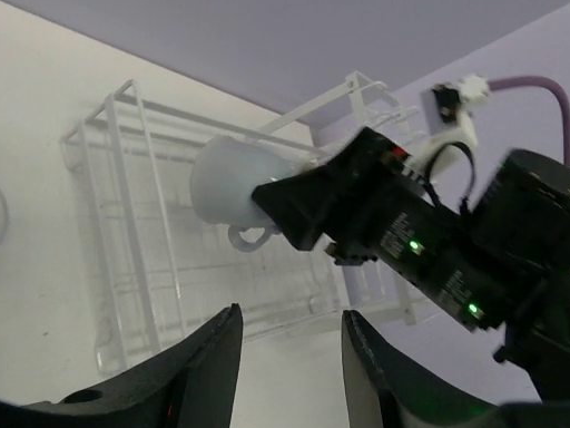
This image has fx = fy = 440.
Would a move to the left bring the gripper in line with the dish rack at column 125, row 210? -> Yes
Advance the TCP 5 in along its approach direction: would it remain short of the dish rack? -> Yes
